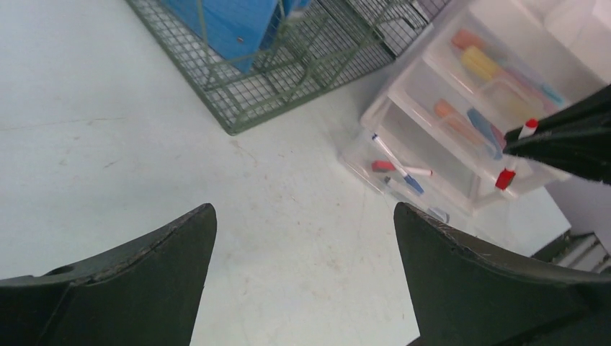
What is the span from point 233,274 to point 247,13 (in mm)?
271

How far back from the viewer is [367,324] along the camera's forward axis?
1.043 ft

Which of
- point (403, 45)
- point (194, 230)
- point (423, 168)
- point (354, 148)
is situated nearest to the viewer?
point (194, 230)

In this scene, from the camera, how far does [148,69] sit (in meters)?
0.344

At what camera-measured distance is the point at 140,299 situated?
3.24 inches

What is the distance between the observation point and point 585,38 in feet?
0.979

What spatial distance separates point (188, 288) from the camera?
114mm

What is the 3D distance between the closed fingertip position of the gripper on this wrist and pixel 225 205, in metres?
0.180

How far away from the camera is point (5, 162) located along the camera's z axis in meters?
0.246

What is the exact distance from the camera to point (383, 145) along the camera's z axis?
41.0cm

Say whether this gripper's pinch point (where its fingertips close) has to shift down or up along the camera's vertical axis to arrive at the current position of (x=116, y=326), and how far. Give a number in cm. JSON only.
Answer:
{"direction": "down", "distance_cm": 1.8}

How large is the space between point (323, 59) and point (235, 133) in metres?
0.215

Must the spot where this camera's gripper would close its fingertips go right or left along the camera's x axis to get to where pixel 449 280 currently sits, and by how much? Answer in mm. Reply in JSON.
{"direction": "right", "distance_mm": 44}

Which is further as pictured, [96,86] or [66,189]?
[96,86]

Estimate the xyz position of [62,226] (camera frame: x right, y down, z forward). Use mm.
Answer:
(-194, 41, 242)

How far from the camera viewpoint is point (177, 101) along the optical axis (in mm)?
342

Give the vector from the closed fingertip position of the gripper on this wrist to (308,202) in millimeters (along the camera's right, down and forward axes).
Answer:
(4, 15, 206)

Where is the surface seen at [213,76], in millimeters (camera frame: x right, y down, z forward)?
(-114, -120, 376)

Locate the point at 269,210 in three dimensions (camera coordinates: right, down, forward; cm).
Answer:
(-3.9, 3.8, 32.9)

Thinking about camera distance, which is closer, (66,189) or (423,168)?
(66,189)

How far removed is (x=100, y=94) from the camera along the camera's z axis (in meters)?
0.306

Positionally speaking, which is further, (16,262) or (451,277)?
(16,262)

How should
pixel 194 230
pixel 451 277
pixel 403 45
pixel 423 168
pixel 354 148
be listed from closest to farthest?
1. pixel 451 277
2. pixel 194 230
3. pixel 354 148
4. pixel 423 168
5. pixel 403 45

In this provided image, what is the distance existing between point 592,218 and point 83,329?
2.707 feet

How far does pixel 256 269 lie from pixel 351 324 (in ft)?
0.369

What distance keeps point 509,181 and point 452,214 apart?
0.132m

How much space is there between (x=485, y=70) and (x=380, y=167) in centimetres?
16.6
